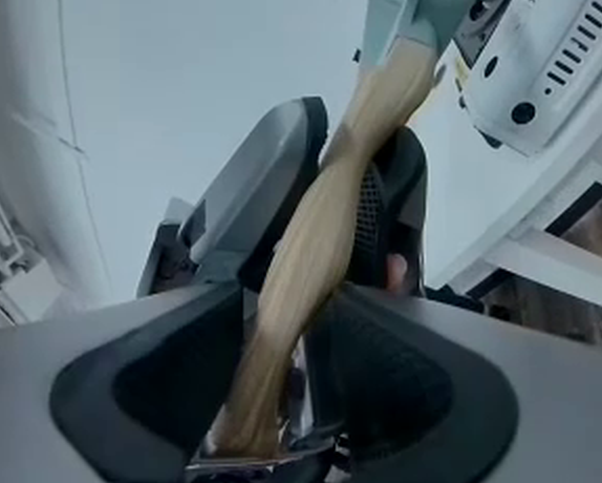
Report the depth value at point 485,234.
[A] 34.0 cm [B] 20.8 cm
[A] 34.0 cm
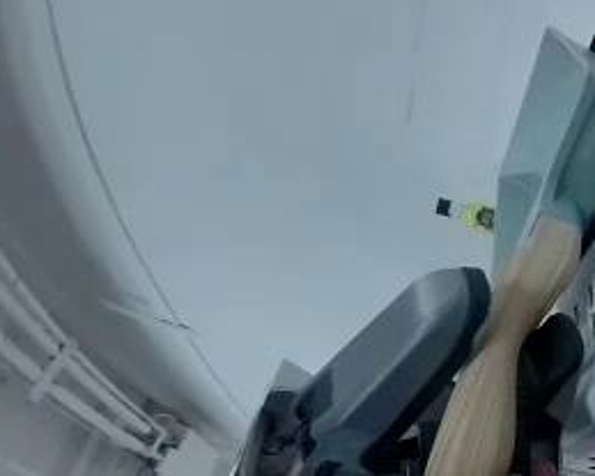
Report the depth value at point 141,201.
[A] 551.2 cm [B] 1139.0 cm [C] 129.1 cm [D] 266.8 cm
[C] 129.1 cm
